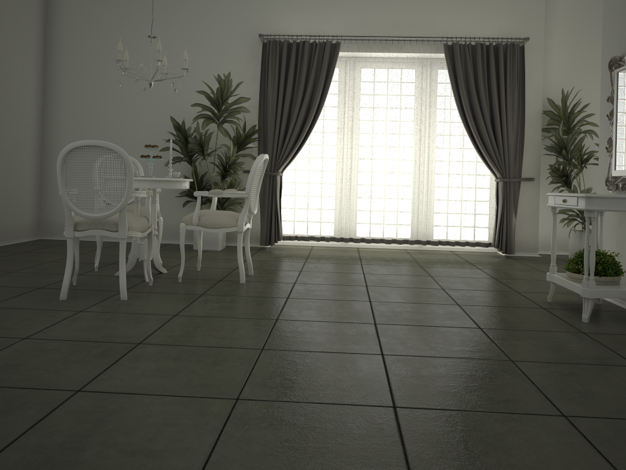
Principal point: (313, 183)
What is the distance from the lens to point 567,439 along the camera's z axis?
178cm

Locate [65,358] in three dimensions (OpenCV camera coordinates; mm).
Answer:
(-1113, 785, 2423)

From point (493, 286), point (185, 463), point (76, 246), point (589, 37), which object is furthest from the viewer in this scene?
point (589, 37)

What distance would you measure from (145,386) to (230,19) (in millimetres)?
5636

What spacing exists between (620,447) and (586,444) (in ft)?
0.34

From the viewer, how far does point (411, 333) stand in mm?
3001

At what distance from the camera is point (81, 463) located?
5.05ft

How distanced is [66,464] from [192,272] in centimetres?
332

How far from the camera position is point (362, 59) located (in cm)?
708

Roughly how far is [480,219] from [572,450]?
520 cm

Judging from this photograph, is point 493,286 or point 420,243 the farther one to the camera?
point 420,243

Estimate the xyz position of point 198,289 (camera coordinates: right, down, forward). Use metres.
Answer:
(-0.86, 0.79, 4.05)

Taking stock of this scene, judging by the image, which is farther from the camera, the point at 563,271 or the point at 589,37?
the point at 589,37

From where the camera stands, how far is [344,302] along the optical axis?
12.4 ft

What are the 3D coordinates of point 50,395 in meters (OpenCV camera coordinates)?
(-0.98, 0.79, 2.02)

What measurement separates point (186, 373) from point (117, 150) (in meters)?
1.76

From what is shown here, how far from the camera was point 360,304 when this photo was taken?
3707mm

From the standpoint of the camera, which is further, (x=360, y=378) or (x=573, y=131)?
(x=573, y=131)

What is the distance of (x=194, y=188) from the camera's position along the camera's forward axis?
658 cm

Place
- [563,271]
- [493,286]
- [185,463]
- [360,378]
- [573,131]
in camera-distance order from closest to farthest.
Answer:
[185,463] < [360,378] < [493,286] < [563,271] < [573,131]

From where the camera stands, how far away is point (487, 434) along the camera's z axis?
1797 mm

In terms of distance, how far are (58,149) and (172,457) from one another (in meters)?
6.32

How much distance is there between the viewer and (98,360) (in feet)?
7.91
